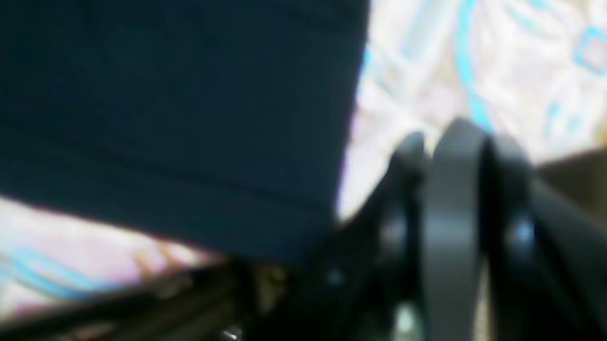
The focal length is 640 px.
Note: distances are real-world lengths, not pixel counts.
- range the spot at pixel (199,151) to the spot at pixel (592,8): 5.0 in.
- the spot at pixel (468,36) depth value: 7.6 in.
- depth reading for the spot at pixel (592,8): 7.3 in.
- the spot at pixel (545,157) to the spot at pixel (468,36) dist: 1.7 in.
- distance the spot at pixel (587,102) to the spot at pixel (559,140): 0.6 in.
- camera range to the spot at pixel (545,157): 7.4 in.
